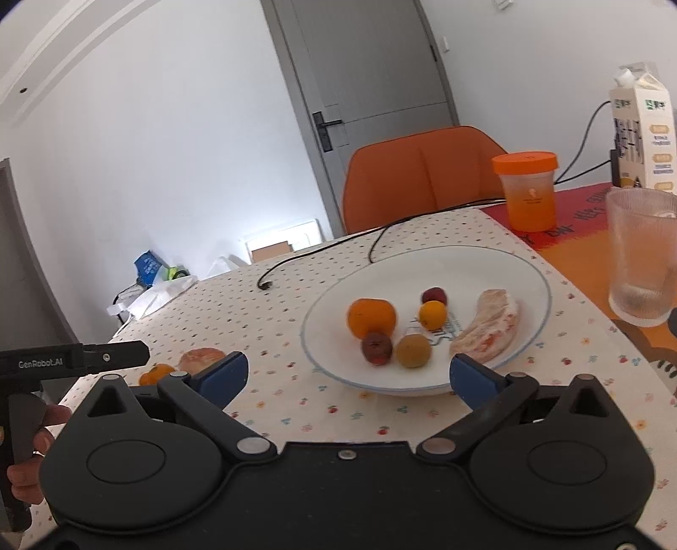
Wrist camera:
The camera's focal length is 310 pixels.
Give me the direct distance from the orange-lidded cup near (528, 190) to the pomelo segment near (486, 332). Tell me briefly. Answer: It's about 28cm.
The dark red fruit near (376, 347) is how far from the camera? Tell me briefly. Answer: 24cm from the camera.
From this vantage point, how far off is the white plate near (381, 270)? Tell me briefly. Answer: The depth is 34cm.
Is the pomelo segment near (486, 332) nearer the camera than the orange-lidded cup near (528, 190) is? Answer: Yes
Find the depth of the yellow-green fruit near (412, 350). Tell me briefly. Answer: That's 22cm.
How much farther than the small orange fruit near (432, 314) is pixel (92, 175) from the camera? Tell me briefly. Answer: 137cm more distance.
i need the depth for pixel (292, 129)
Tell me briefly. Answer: Close to 162cm.
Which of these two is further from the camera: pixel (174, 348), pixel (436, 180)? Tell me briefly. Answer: Pixel (436, 180) is farther.
